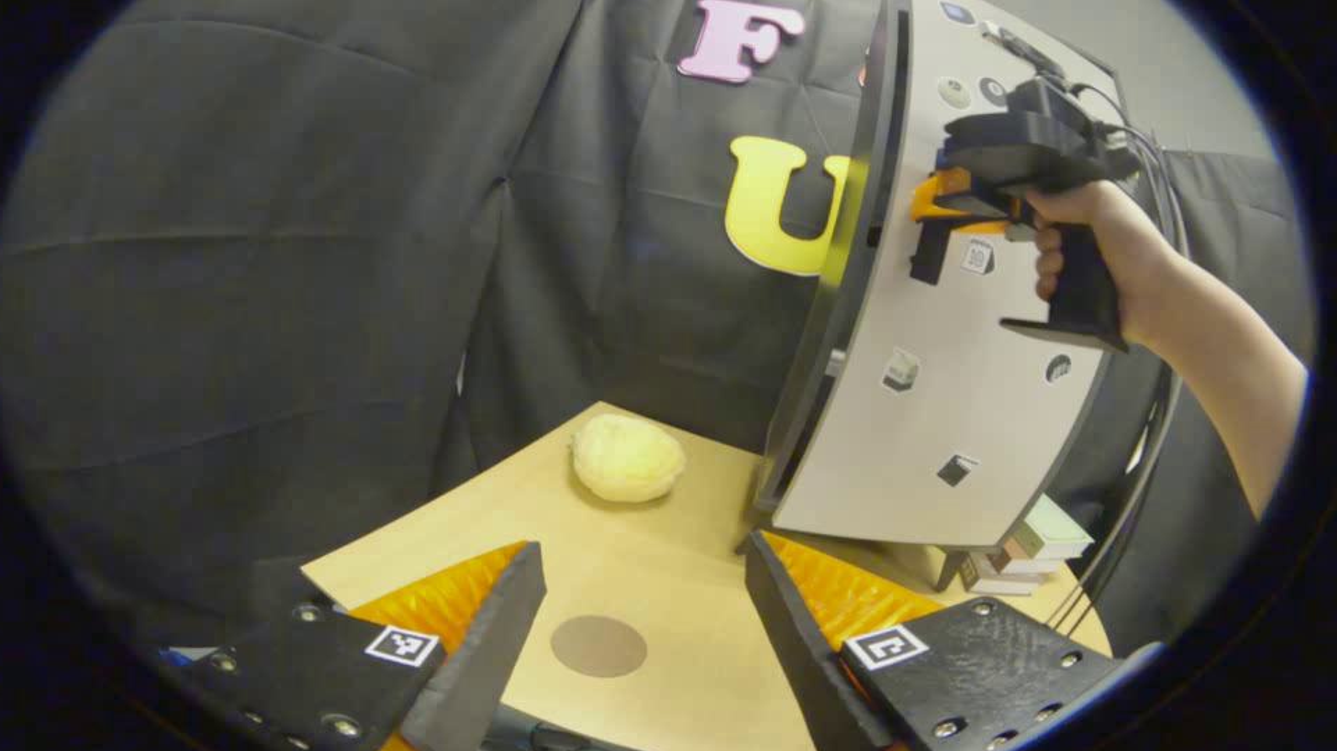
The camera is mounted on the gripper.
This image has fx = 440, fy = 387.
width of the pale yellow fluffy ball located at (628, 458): 19 cm.
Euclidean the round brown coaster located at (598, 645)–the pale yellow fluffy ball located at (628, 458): 34 cm.
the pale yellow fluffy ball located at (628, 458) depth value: 66 cm.
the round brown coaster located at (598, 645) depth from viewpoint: 38 cm.
